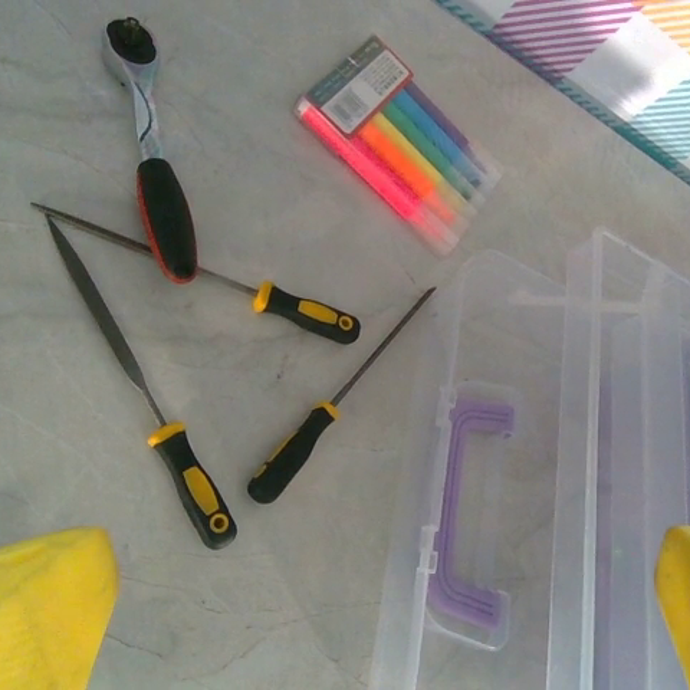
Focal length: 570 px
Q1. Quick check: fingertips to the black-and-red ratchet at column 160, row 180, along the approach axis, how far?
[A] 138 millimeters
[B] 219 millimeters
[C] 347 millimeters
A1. B

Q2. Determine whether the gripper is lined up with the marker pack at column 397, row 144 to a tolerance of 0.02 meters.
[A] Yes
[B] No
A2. B

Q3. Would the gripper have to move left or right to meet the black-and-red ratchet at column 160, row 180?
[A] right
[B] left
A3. B

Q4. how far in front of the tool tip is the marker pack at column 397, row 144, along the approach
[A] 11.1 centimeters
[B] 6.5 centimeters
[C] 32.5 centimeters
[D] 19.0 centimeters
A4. C

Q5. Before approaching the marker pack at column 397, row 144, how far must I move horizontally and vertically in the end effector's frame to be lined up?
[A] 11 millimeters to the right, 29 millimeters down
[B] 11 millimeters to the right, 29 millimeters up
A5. B

